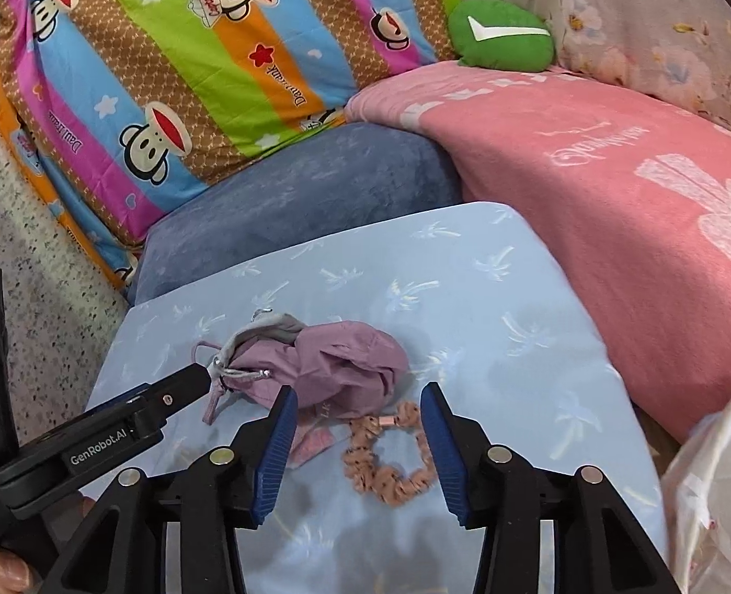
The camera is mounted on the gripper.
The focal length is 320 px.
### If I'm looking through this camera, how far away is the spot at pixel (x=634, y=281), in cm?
27.9 centimetres

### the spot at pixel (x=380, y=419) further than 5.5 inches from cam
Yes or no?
yes

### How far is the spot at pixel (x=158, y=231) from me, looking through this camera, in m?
0.723 metres

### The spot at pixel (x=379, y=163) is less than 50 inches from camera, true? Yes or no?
yes

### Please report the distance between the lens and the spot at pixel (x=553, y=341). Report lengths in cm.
23.2 centimetres

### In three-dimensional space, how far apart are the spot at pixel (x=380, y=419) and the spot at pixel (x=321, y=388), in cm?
5.3 centimetres

